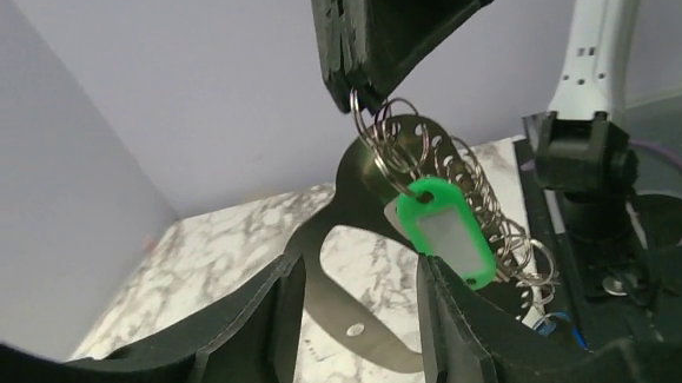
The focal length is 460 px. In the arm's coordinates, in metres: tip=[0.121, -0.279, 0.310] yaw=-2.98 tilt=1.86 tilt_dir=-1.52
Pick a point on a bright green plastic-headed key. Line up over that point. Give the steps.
Bright green plastic-headed key: pixel (438, 220)
Going straight down, the gripper lands: below the image
Error right in the image ≈ 0.029 m
Error up in the image ≈ 0.005 m
Image right, in the arm's axes = (cos(yaw), sin(yaw)) = (cos(-2.98), sin(-2.98)) = (-0.987, -0.161)
Image up, in the arm's axes = (-sin(yaw), cos(yaw)) = (0.161, -0.987)
Move = error right × image right + error up × image up = 0.029 × (-0.987, -0.161) + 0.005 × (0.161, -0.987) = (-0.028, -0.010) m
Target = tip + move = (0.121, -0.279) + (-0.028, -0.010) = (0.093, -0.289) m
Length of the move = √((-0.028)² + (-0.010)²) = 0.030 m
Lined up before the move (within 0.02 m)? 0.030 ≥ 0.02, so no
